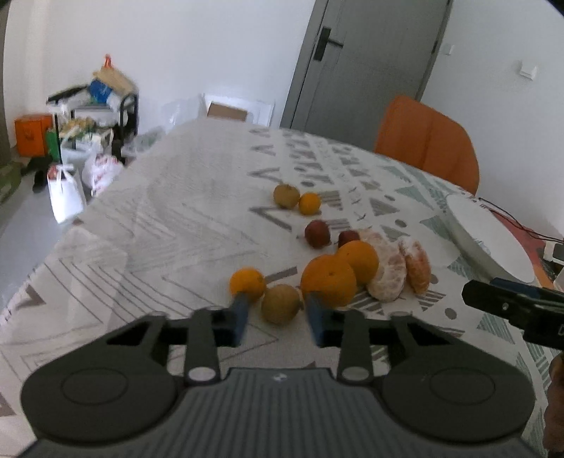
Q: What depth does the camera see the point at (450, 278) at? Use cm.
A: about 26.2 cm
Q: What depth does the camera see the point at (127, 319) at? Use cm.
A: about 14.3 cm
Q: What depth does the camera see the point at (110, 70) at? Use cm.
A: about 119.1 cm
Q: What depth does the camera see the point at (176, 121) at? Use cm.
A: about 138.6 cm
